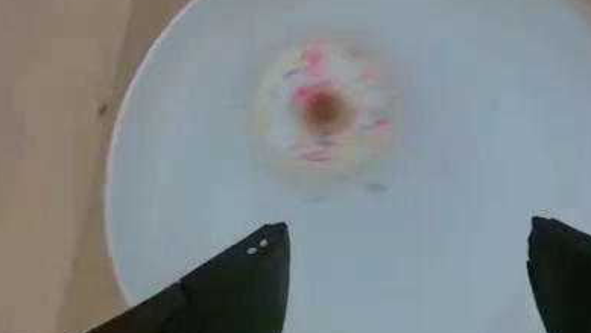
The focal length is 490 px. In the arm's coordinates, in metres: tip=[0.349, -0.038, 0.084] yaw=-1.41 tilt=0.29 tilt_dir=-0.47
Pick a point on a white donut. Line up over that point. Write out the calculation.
White donut: at (321, 108)
Going straight down, the gripper lands at: (349, 171)
Offset right in the image ≈ -0.010 m
Offset up in the image ≈ 0.024 m
Image right, in the arm's axes = (cos(yaw), sin(yaw)) = (cos(-1.41), sin(-1.41)) = (0.160, -0.987)
Image up, in the arm's axes = (-sin(yaw), cos(yaw)) = (0.987, 0.160)
Move = offset right · image right + offset up · image up = -0.010 · (0.160, -0.987) + 0.024 · (0.987, 0.160) = (0.022, 0.014) m
Goal = tip + move = (0.349, -0.038) + (0.022, 0.014) = (0.371, -0.024) m
Distance to move = √(0.022² + 0.014²) = 0.026 m
Lined up before moving (within 0.02 m)? 0.026 ≥ 0.02, so no
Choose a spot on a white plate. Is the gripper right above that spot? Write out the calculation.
White plate: at (508, 96)
Going straight down, the gripper lands at: (349, 171)
Offset right in the image ≈ 0.062 m
Offset up in the image ≈ 0.028 m
Image right, in the arm's axes = (cos(yaw), sin(yaw)) = (cos(-1.41), sin(-1.41)) = (0.160, -0.987)
Image up, in the arm's axes = (-sin(yaw), cos(yaw)) = (0.987, 0.160)
Move = offset right · image right + offset up · image up = 0.062 · (0.160, -0.987) + 0.028 · (0.987, 0.160) = (0.038, -0.057) m
Goal = tip + move = (0.349, -0.038) + (0.038, -0.057) = (0.387, -0.095) m
Distance to move = √(0.038² + (-0.057)²) = 0.069 m
Lined up (within 0.02 m)? 0.069 ≥ 0.02, so no
